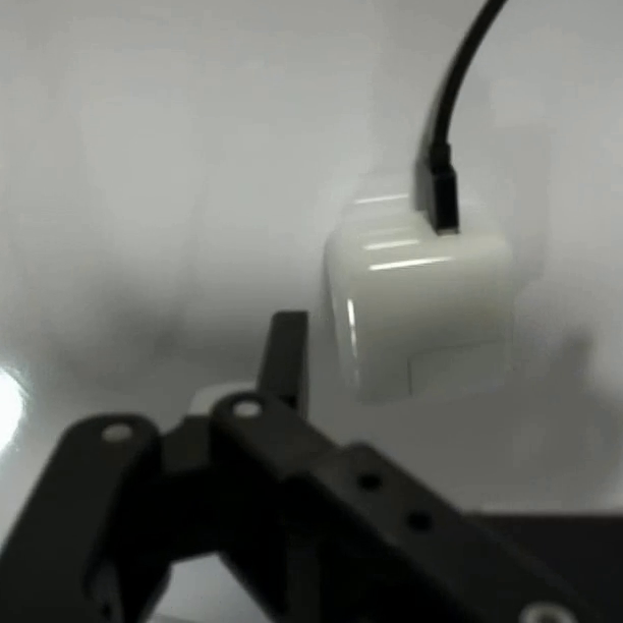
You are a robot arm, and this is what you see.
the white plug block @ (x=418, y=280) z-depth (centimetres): 18.0
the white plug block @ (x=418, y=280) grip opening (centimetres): 4.5
